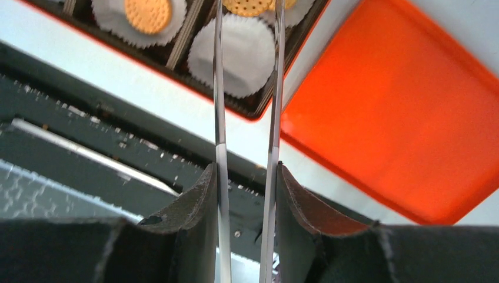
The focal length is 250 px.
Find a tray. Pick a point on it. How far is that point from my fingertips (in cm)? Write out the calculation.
Where the fingertips would meet: pixel (248, 170), depth ≈ 14.9 cm
Tray: pixel (390, 116), depth ≈ 32.8 cm
Ahead = object depth - fingertip depth = 32.8 - 14.9 = 17.9 cm
Right of the fingertips ≈ 18.2 cm
Down from the fingertips ≈ -5.0 cm
Distance = √(ahead² + right² + down²) = √(17.9² + 18.2² + (-5.0)²) = 26.0 cm
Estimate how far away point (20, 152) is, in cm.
33.6
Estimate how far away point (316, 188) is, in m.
0.37
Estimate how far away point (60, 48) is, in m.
0.29
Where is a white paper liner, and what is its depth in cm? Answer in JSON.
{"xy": [248, 47], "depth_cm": 28.2}
